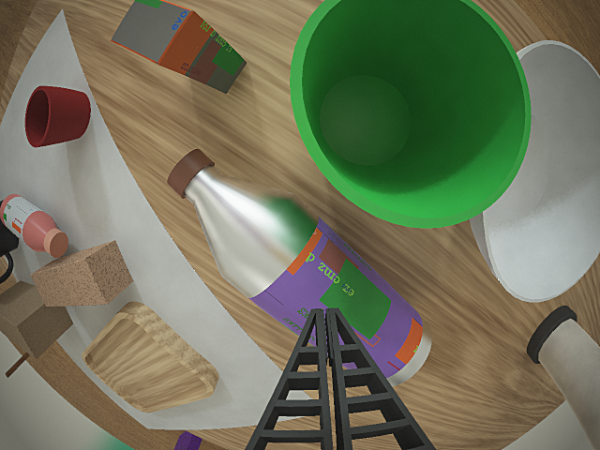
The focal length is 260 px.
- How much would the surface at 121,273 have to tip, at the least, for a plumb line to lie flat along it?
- 0 deg
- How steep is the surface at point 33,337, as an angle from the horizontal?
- 90 deg
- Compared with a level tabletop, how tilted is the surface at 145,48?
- 0 deg
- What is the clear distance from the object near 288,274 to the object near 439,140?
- 2.8 centimeters
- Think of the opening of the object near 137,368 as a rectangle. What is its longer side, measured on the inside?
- 21.9 centimeters
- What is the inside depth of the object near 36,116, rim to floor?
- 4.4 centimeters
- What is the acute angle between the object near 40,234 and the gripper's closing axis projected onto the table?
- 19 deg
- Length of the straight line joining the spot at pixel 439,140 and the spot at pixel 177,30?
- 13.8 centimeters
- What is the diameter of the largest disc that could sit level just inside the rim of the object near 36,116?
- 4.7 centimeters
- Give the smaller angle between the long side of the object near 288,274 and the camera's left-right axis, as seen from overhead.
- 43 deg
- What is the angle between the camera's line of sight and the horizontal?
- 71 deg
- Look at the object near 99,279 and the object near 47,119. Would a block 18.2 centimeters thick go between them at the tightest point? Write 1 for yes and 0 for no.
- 0
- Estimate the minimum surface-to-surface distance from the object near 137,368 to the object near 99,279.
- 2.4 centimeters
